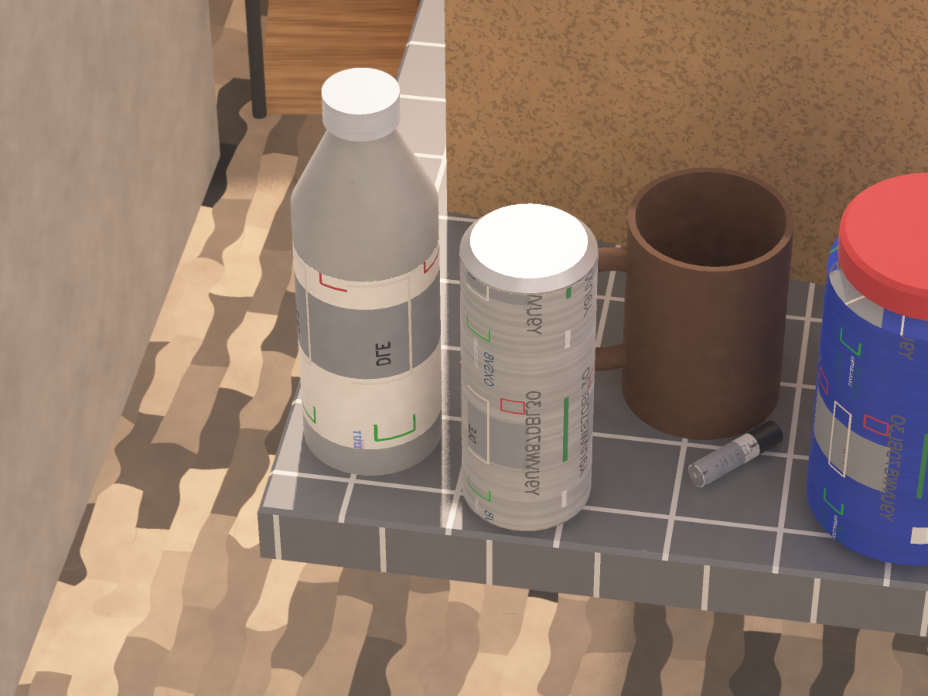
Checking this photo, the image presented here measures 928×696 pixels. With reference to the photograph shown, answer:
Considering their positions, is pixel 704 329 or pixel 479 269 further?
pixel 704 329

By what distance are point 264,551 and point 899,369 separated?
28.3 centimetres

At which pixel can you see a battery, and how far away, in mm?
(735, 453), 1224 mm

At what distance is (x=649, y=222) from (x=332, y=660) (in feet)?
3.153

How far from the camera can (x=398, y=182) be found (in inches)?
45.14

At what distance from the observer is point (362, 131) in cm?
112.9

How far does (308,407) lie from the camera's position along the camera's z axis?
1224 millimetres

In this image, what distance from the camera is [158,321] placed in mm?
2423

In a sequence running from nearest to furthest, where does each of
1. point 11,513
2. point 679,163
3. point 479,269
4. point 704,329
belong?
1. point 479,269
2. point 704,329
3. point 679,163
4. point 11,513

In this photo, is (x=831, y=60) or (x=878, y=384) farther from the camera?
(x=831, y=60)

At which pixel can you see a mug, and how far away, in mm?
(702, 316), 1199 mm

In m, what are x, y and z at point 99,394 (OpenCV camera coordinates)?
(-0.279, 0.035, 2.264)

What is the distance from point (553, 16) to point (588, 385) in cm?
18.9

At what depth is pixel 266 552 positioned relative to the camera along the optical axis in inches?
48.45

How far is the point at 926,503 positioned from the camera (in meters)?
1.157

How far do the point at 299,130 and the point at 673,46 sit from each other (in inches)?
54.21

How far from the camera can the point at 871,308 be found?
3.645 feet

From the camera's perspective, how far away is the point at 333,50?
2.697 meters

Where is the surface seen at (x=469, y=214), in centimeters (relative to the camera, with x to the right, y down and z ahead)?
(0.3, -6.1, 135.8)
